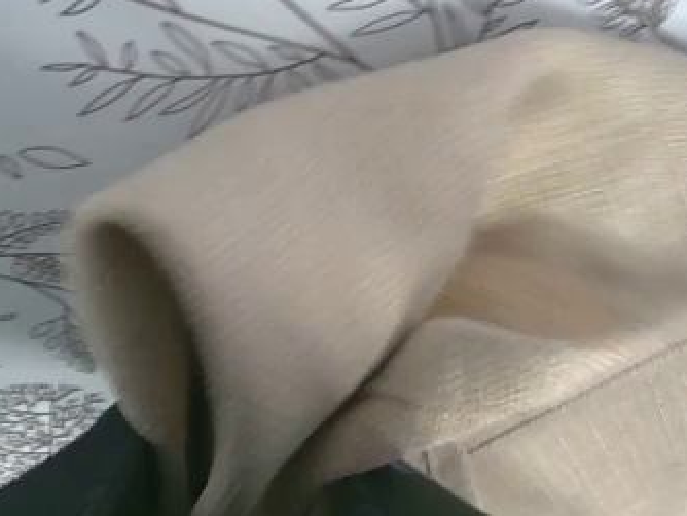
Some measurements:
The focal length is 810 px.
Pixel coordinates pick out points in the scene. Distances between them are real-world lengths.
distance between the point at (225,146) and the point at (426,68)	3.1 centimeters
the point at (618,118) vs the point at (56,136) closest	the point at (56,136)
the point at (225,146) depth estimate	11.0 centimeters
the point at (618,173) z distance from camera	14.8 centimeters
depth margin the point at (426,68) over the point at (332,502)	3.2 centimeters
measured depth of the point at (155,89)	10.9 centimeters
